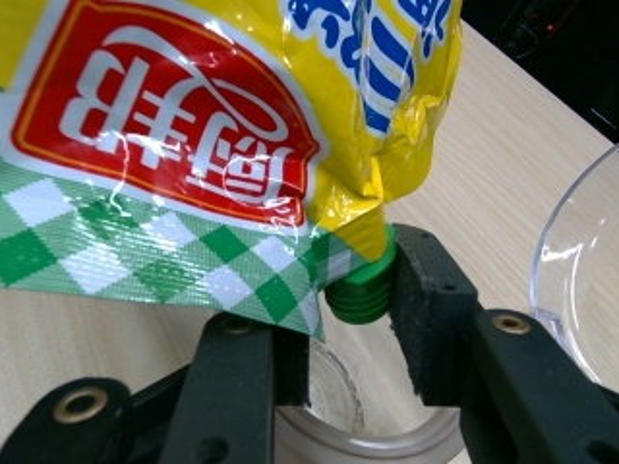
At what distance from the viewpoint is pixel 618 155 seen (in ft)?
0.360

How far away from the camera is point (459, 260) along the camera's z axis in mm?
278

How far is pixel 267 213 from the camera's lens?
7.4 cm

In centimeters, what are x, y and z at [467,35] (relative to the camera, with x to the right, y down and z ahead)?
(20.3, -25.3, 53.5)

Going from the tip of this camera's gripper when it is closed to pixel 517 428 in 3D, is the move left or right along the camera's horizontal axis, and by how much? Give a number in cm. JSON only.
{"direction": "right", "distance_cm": 1.8}

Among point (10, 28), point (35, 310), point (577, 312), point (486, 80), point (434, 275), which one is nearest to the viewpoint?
point (10, 28)

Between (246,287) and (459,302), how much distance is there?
0.038 m

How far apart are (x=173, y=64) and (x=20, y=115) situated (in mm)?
25

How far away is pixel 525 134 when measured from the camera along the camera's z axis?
41.7 centimetres

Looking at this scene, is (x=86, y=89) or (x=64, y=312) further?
(x=64, y=312)

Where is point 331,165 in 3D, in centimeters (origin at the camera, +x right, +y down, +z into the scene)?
(0.5, -1.4, 9.1)

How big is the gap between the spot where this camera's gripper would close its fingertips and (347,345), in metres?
0.116

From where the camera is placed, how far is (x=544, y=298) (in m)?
0.120

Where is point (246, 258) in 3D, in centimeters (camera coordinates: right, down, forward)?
(-1.0, 0.4, 6.7)

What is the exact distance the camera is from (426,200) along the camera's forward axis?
30.6 centimetres

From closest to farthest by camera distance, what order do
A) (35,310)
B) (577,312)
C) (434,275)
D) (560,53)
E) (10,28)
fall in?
(10,28) < (434,275) < (577,312) < (35,310) < (560,53)

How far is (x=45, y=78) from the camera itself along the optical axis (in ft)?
0.208

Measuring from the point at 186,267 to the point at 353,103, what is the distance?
48mm

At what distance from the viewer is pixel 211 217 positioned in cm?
6.5

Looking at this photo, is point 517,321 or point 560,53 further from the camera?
point 560,53

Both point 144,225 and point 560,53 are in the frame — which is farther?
point 560,53

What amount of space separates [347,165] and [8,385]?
0.530ft

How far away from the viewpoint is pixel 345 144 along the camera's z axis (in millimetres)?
88

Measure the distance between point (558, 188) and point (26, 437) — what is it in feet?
1.366

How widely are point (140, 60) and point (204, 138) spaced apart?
16 millimetres

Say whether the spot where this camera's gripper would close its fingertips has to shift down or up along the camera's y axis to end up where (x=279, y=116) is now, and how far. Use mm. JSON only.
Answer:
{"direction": "up", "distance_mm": 29}

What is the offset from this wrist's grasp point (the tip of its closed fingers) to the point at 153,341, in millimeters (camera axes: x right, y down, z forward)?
(-80, 43, 77)
